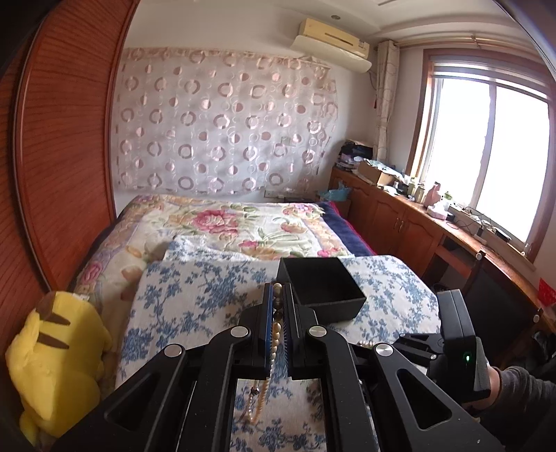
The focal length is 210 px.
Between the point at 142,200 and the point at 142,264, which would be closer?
the point at 142,264

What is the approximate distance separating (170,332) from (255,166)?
79.32 inches

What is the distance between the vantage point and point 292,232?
1246mm

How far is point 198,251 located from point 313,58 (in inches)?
85.67

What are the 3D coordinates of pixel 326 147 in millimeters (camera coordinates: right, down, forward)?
(546, -994, 2186)

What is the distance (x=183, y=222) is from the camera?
115.8cm

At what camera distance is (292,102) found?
6.020 ft

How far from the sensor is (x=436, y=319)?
0.370m

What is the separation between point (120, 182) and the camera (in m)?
1.699

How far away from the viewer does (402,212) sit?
1463 millimetres

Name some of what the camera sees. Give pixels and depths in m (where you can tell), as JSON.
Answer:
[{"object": "bed", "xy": [222, 222], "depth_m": 1.225}, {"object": "black box", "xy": [320, 285], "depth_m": 0.440}, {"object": "yellow plush toy", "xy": [56, 362]}]

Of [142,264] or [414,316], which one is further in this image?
[142,264]

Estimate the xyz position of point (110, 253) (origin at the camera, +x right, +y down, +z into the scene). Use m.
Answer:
(-0.678, 0.068, 0.670)

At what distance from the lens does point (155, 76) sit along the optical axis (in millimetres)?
1312

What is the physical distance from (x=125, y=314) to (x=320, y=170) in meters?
2.262

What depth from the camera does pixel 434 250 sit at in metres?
1.185

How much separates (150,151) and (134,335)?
1999 millimetres

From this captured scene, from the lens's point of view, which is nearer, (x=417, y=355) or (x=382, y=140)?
(x=417, y=355)
